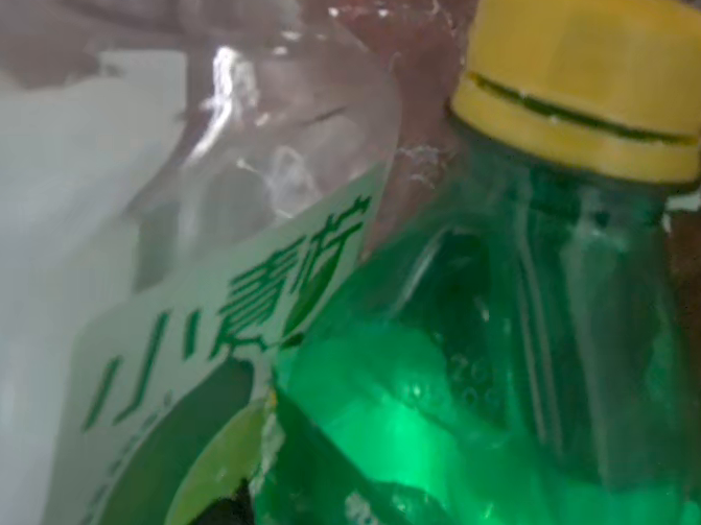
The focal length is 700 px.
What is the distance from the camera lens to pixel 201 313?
0.09 metres

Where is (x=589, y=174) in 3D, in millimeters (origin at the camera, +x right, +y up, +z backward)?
(25, 8, -72)

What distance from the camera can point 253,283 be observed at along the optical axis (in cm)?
9.3

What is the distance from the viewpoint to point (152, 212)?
0.250 feet

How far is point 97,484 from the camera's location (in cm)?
8.9

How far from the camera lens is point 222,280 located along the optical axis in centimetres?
8.8

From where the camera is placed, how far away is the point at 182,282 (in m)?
0.08

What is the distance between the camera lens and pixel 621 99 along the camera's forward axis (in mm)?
67

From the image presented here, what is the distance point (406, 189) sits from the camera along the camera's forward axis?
0.12 metres

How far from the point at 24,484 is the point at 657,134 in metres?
0.07

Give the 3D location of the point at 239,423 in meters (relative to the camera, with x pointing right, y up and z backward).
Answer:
(-0.013, -0.020, -0.110)

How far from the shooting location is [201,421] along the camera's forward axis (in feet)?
0.33

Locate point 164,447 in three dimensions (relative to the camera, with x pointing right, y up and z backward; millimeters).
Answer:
(-20, -19, -97)
